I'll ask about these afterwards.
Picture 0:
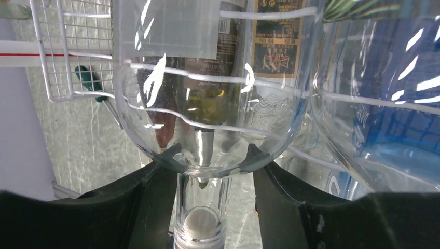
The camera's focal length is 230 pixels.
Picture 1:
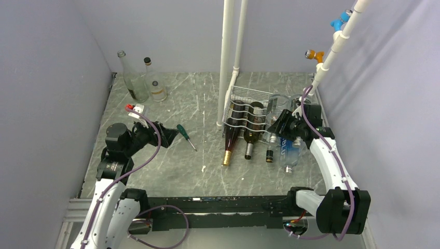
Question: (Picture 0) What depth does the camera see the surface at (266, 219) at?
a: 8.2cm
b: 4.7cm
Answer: a

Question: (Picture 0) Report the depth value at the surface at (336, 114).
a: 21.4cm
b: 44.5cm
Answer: a

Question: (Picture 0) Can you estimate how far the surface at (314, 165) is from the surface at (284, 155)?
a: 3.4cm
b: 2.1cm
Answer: a

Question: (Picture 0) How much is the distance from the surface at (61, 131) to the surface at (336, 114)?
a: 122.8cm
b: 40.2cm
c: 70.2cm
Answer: c

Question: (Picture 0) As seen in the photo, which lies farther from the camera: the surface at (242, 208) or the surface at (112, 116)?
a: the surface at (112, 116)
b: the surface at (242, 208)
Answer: a

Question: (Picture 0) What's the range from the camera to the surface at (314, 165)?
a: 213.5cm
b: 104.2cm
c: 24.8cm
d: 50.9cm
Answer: c

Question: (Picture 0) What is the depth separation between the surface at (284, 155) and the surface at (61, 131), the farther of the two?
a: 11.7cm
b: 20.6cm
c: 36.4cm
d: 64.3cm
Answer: c

